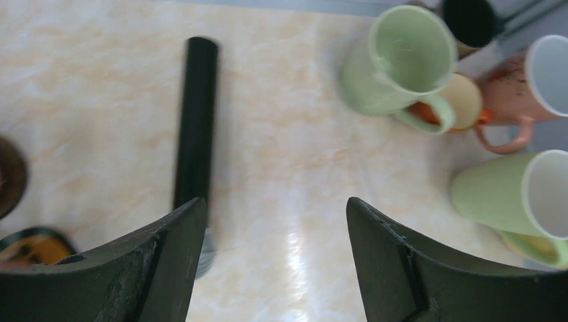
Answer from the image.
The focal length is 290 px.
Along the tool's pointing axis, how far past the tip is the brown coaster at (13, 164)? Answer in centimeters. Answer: 8.9 centimeters
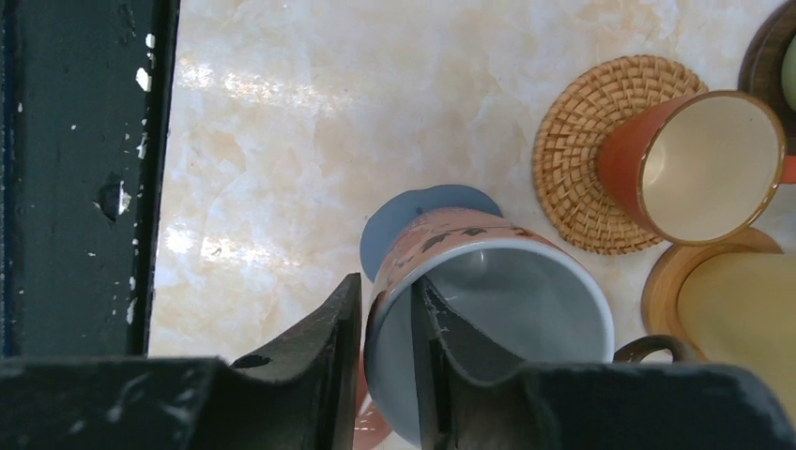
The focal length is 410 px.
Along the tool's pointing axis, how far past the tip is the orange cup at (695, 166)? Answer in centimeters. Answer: 6.7 centimeters
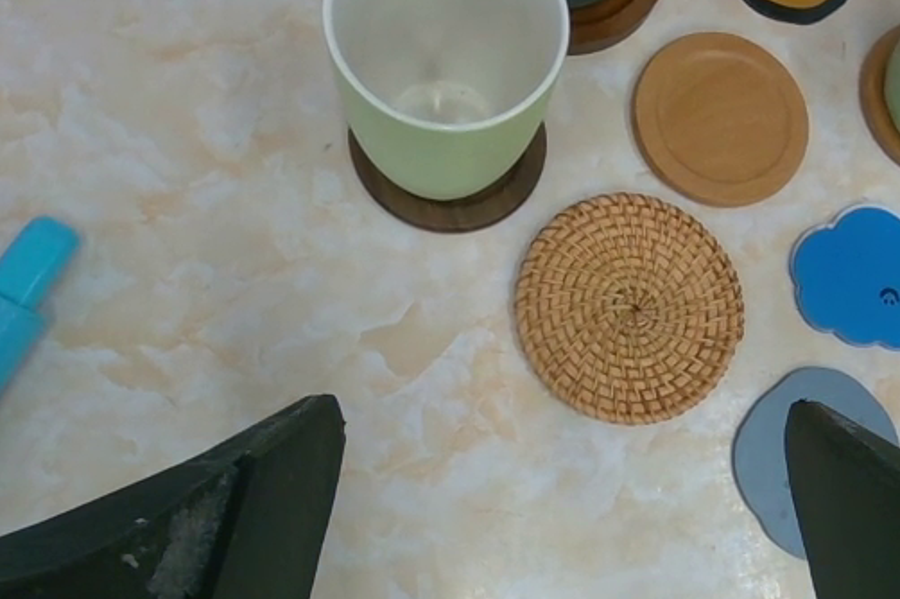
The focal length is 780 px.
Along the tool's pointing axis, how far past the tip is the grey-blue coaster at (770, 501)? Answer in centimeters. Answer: 8.5 centimeters
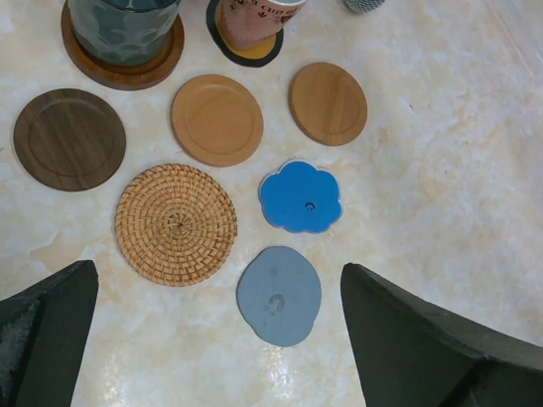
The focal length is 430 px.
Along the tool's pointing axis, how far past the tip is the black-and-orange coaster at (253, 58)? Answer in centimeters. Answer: 31.9 centimeters
